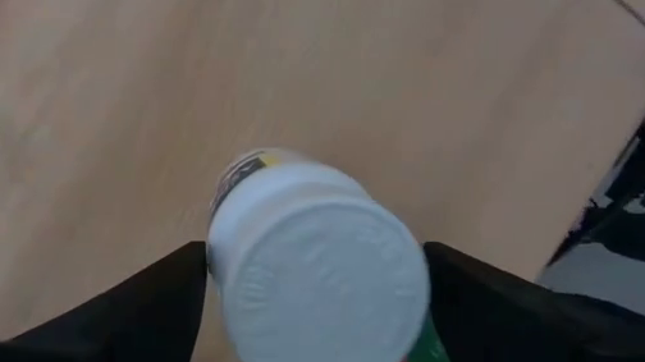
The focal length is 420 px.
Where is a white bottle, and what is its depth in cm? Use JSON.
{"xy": [318, 257], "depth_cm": 8.2}
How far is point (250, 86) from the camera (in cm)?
16.6
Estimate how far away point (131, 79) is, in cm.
20.0
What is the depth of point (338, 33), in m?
0.167
